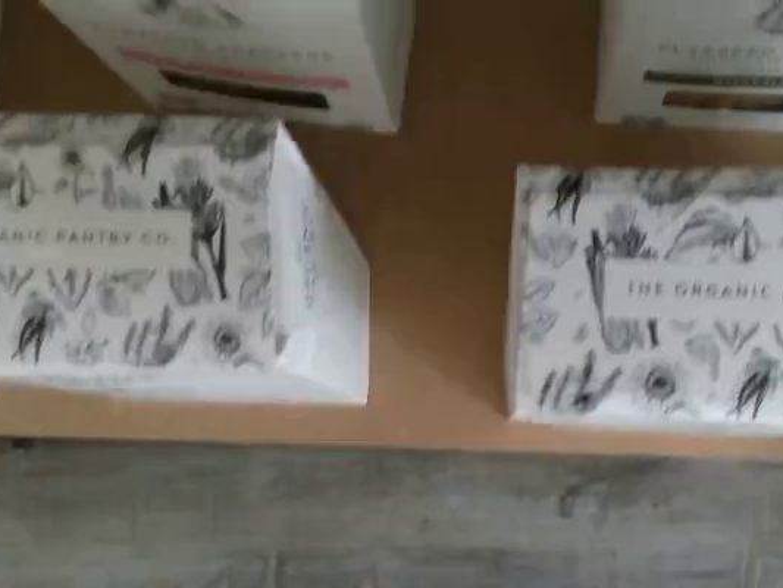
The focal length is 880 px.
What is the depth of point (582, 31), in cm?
41.6
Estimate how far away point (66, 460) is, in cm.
47.6
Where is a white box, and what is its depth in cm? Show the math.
Position in the image: (325, 62)
Opposite edges: (109, 66), (407, 66)
Apparent span = 407 - 109 = 298 px
Real span ≈ 12.4 cm
Distance = focal length · real span / apparent span = 880 · 12.4 / 298 = 36.6 cm
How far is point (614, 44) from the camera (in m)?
0.343
